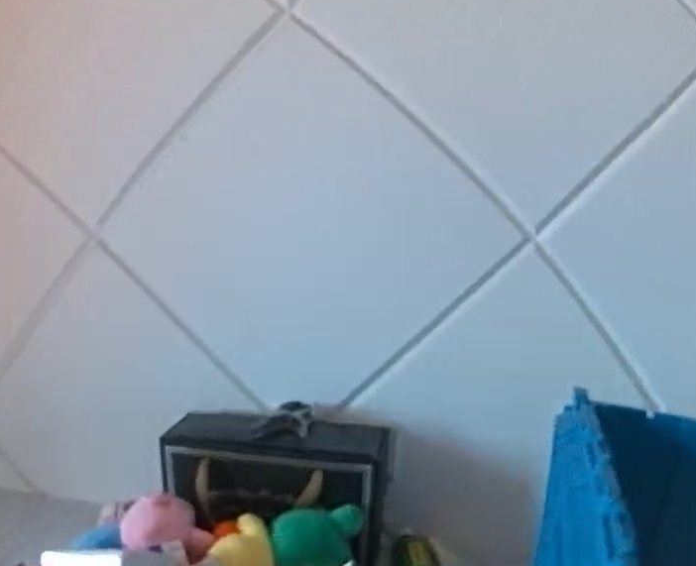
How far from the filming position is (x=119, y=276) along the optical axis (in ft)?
2.72

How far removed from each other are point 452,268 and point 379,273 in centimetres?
9.3

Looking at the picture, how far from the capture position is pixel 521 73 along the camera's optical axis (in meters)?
0.73

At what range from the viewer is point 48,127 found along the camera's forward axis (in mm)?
825

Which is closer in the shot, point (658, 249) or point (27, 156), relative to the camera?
point (658, 249)

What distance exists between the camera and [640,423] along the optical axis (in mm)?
522

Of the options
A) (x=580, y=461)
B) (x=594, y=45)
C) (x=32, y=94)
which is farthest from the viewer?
(x=32, y=94)

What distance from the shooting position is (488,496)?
78.4 cm

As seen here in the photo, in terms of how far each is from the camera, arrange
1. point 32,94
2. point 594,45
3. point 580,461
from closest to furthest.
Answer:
point 580,461 → point 594,45 → point 32,94

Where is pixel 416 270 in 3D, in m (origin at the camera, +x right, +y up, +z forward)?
(0.087, 0.019, 0.776)

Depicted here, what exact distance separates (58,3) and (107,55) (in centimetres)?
13.6

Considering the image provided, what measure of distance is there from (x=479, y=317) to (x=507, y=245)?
99 mm

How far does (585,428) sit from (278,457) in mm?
382

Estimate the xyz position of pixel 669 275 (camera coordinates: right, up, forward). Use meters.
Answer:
(0.422, 0.039, 0.725)

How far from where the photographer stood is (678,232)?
0.72 m

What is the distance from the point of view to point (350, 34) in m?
0.76

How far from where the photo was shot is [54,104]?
2.691 ft

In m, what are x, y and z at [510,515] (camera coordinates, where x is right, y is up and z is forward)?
(0.234, -0.300, 0.781)

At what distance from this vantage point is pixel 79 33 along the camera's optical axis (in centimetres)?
80.5

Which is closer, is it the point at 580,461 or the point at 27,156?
the point at 580,461

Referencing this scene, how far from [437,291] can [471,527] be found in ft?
1.06

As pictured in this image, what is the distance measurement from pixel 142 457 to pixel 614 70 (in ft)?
2.86

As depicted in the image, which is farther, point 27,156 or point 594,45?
point 27,156
